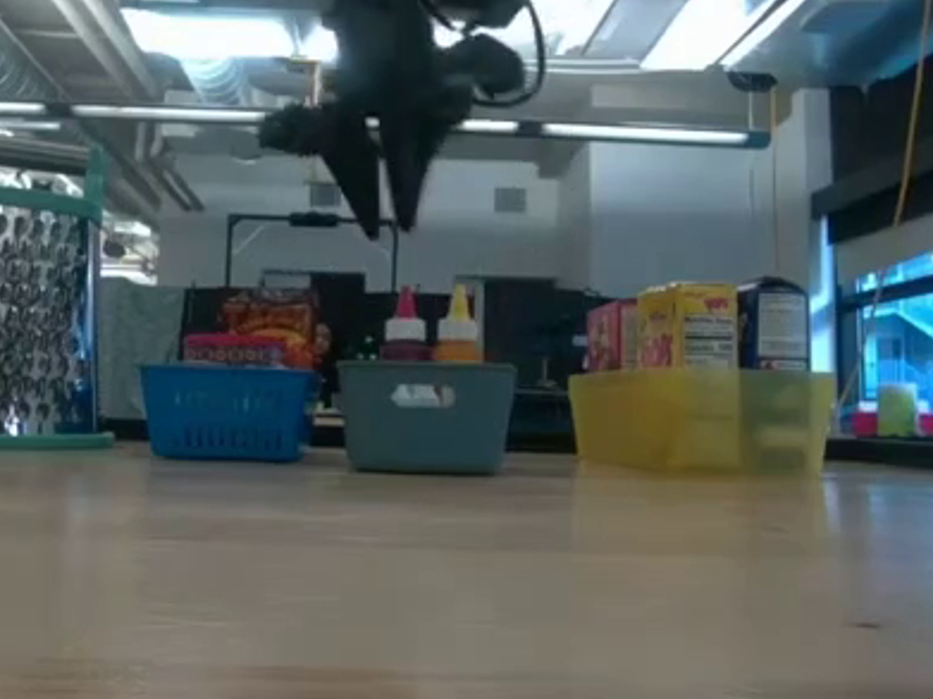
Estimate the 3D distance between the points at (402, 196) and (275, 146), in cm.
12.2
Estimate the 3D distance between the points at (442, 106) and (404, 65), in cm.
3.6
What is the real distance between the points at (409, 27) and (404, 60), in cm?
2.3
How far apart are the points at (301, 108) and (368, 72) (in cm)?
6.7
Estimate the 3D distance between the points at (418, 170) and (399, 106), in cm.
4.4
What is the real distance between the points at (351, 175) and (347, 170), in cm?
0.5
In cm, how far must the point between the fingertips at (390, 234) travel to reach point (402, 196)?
3.0
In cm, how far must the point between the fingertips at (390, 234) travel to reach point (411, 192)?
3.1
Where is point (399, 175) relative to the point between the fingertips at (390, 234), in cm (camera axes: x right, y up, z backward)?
0.5, 3.3, 2.4
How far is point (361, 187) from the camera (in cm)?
49.7
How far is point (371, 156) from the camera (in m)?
0.514
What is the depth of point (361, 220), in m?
0.495
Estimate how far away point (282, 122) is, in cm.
51.1
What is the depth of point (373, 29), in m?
0.474
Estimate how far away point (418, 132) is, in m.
0.485
